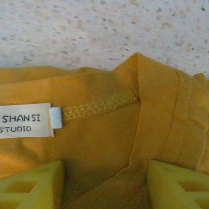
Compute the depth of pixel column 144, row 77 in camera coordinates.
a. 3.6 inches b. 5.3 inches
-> a
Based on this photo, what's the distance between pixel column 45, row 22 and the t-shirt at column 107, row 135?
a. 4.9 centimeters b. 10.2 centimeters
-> b
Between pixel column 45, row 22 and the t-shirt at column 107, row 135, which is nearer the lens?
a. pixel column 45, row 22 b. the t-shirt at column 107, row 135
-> b
